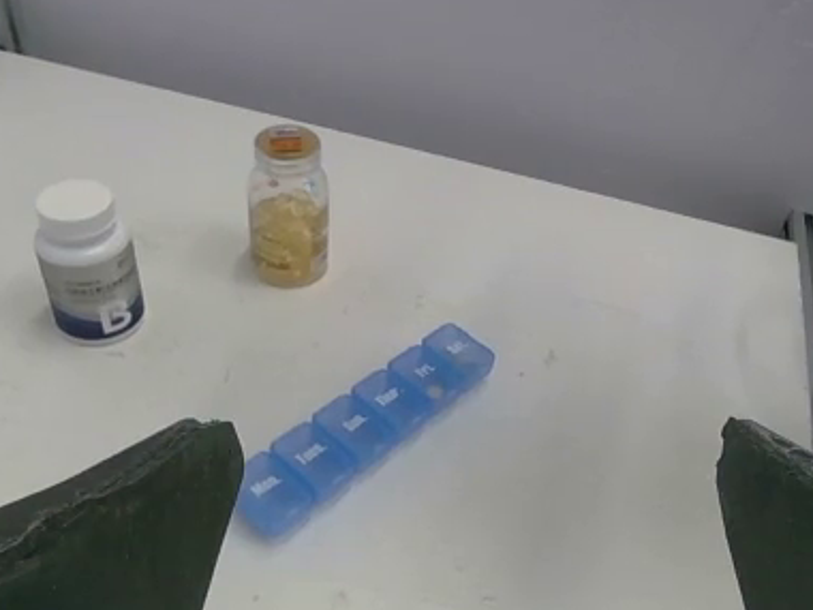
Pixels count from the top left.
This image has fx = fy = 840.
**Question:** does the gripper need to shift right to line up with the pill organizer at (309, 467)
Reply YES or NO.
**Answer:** NO.

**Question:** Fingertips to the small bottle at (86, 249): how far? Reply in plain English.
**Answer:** The gap between the jaw tips and the small bottle at (86, 249) is about 36.9 centimeters.

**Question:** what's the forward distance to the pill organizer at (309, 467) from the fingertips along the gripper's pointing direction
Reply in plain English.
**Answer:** In the pointing direction, the distance still to close between the jaws and the pill organizer at (309, 467) is 13.7 centimeters.

